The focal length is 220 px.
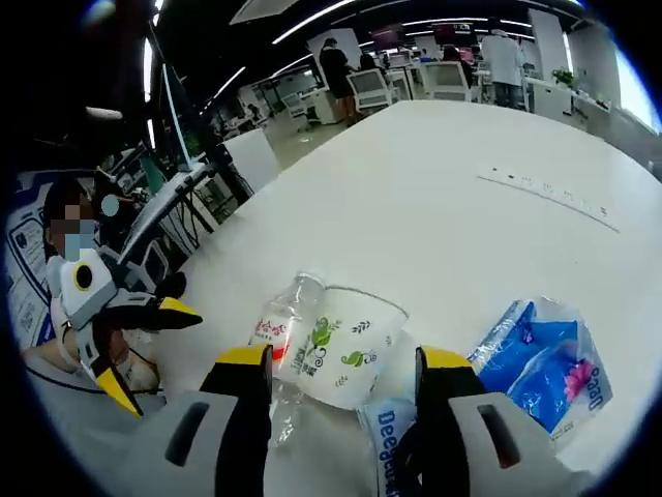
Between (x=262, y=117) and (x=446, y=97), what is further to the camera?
(x=262, y=117)

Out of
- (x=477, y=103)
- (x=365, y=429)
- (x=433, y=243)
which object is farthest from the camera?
(x=477, y=103)

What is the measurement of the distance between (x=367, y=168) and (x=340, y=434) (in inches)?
16.38

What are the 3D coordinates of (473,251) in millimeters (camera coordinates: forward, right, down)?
(209, 146, 0)

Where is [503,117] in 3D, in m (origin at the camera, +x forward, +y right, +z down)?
(0.439, 0.505, -0.416)

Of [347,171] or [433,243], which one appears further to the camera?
[347,171]

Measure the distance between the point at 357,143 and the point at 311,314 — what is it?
0.49 metres

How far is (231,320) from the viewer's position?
9.94 inches

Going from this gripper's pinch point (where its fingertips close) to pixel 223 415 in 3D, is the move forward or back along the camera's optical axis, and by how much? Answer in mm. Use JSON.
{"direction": "back", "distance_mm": 81}

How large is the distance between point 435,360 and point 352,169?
1.307 feet

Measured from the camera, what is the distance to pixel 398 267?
229 mm

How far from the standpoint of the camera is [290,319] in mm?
164

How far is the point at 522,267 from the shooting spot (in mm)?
171

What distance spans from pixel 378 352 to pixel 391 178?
0.30 metres

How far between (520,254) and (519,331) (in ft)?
0.35

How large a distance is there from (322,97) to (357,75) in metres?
1.48

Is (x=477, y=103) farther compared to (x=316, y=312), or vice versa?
(x=477, y=103)

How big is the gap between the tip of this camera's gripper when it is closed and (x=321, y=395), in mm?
46

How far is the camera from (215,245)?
1.314ft

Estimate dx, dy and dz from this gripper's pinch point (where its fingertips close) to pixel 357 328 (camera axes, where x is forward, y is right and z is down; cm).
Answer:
(0.8, -0.1, -0.5)

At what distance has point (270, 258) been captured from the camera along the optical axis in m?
0.31

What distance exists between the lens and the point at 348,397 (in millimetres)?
119

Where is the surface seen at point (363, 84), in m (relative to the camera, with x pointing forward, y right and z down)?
(2.007, 0.263, -1.962)

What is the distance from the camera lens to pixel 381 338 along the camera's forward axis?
13.7 centimetres

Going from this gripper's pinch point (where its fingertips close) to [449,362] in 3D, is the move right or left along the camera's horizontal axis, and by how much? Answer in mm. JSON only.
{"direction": "right", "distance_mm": 38}

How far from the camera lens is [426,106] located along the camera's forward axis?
2.108 ft

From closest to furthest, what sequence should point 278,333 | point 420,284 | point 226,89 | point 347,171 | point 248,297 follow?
point 278,333
point 420,284
point 248,297
point 347,171
point 226,89
